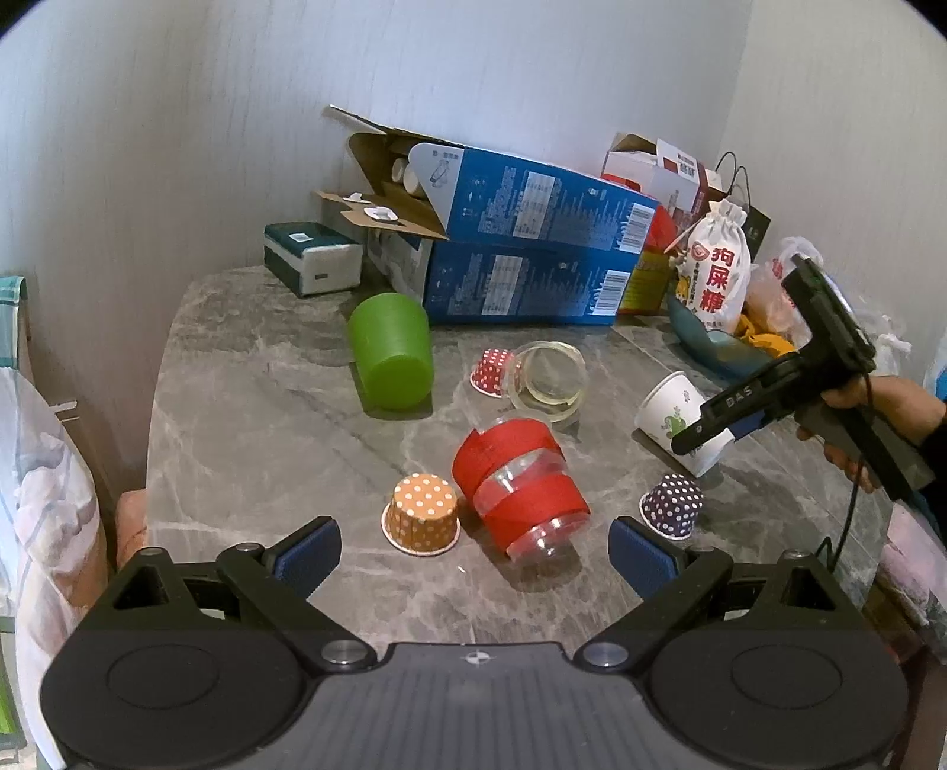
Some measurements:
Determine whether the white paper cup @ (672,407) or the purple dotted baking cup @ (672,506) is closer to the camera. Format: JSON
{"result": "purple dotted baking cup"}

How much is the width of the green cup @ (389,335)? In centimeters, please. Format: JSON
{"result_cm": 6.1}

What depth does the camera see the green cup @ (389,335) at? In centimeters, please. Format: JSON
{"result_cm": 33.6}

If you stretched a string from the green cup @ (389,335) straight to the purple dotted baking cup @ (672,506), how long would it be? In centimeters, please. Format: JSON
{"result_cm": 24.9}

